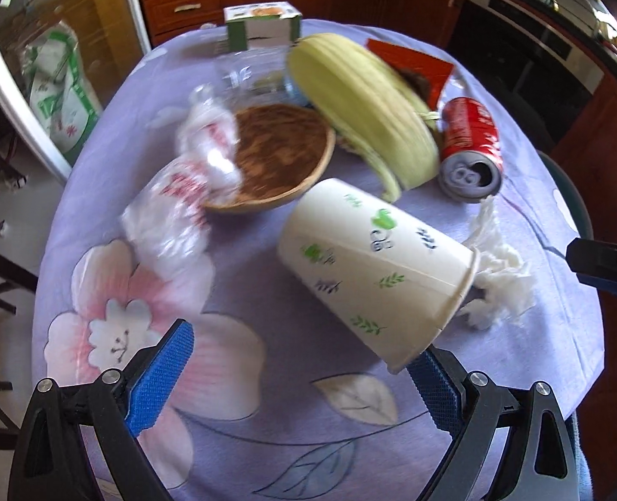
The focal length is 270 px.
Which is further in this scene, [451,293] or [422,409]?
[422,409]

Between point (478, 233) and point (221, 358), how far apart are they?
0.589 ft

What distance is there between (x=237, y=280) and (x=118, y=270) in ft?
0.291

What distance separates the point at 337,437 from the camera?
0.389 feet

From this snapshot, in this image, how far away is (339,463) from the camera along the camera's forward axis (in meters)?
0.110

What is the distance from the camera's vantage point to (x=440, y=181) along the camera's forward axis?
7.51 inches

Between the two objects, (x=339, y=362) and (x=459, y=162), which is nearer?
(x=339, y=362)

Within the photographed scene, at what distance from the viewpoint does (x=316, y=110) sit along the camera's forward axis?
0.171m

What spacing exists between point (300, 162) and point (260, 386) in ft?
0.493

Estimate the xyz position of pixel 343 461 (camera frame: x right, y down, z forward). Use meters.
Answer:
(0.022, 0.116, 0.111)

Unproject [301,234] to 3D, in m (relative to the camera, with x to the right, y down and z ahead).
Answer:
(-0.003, -0.007, 0.118)

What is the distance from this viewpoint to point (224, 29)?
0.342 metres

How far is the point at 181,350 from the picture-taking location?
0.096 metres

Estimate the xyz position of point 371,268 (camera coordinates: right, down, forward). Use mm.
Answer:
(25, 7, 103)

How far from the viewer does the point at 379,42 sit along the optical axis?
0.171 meters

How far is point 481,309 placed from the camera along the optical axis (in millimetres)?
144

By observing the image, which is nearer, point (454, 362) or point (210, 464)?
point (454, 362)

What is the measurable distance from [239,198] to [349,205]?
0.088 metres

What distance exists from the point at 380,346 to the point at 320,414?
6.0 centimetres

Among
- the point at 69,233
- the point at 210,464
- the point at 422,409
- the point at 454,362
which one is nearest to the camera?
the point at 454,362

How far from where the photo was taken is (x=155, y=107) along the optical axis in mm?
227

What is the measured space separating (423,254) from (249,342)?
0.331 ft

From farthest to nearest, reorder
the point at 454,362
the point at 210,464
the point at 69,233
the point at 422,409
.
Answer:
the point at 69,233, the point at 422,409, the point at 210,464, the point at 454,362
